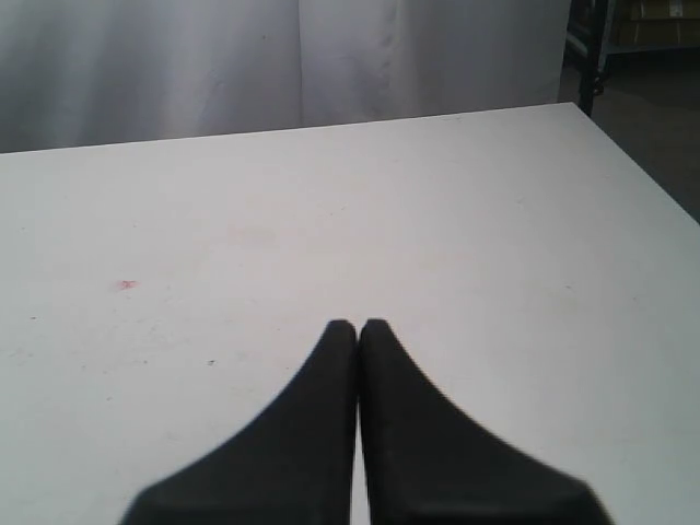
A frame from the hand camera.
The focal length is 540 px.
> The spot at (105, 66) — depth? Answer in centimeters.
79.4
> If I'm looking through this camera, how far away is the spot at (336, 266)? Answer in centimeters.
43.5
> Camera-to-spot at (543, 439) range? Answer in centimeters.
29.8
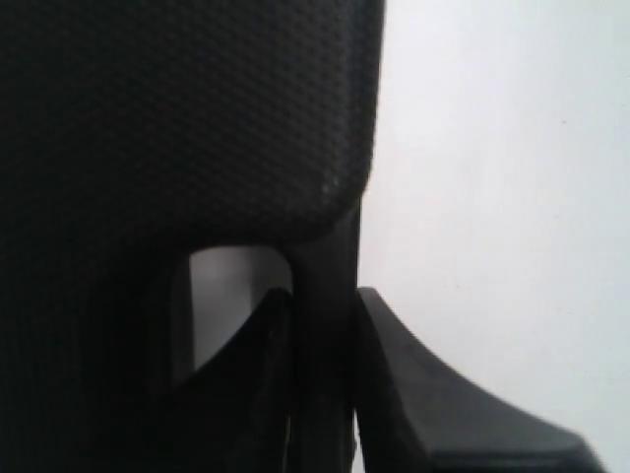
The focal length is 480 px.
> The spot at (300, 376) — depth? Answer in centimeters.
7.6
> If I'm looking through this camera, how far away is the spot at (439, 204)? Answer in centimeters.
14.0
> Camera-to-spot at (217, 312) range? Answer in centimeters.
13.9
